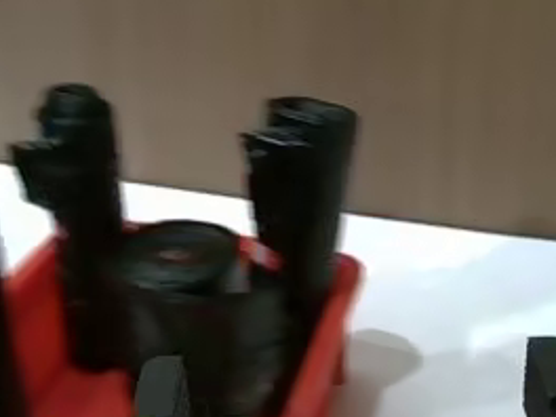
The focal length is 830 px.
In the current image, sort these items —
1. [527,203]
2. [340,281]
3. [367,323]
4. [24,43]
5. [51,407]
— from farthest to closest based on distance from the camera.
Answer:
[24,43], [527,203], [367,323], [51,407], [340,281]

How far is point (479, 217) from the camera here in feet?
1.986

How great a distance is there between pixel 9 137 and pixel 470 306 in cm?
40.6

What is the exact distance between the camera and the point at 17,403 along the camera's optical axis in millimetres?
367

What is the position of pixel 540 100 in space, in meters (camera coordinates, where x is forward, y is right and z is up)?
(0.544, 0.177, 0.073)

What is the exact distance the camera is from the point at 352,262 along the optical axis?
44.7 centimetres

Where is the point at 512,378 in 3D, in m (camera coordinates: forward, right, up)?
(0.470, 0.132, -0.095)

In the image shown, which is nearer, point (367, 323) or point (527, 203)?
point (367, 323)

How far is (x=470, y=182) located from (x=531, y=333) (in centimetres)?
13.0

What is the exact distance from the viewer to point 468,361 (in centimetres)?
48.5

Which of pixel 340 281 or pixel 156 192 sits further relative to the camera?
pixel 156 192

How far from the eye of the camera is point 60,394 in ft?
1.535

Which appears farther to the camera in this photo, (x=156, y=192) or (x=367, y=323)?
(x=156, y=192)

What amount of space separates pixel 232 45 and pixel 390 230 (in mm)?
178

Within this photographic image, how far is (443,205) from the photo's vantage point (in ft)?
1.997

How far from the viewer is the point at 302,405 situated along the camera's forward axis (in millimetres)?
361

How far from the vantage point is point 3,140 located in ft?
2.323

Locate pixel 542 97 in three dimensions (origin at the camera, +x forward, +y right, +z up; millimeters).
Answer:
(543, 178, 74)

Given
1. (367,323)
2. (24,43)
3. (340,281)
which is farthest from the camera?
(24,43)

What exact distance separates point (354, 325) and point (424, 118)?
0.156m

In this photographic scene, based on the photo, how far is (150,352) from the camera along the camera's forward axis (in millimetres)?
291

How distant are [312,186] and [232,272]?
0.113 metres

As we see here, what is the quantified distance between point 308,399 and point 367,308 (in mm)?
176
